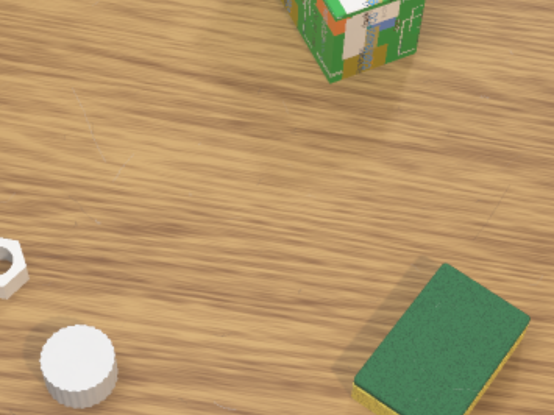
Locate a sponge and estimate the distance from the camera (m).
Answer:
(440, 358), 0.822 m

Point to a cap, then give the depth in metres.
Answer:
(78,365), 0.818 metres

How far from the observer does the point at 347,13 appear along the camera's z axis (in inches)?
35.20

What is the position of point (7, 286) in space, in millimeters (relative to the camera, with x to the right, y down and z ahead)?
(-162, 47, 856)

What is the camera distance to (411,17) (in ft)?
3.05

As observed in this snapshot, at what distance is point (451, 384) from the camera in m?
0.81

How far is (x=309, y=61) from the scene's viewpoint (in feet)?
3.17

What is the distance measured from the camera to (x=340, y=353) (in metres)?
0.85

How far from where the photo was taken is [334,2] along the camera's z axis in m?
0.90

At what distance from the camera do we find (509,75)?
96.4cm

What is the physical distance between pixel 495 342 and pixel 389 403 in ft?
0.25

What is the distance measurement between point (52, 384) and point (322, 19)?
29.6cm

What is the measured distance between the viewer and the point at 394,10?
2.998ft

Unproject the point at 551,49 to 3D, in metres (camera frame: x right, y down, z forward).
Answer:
(0.195, -0.113, 0.977)
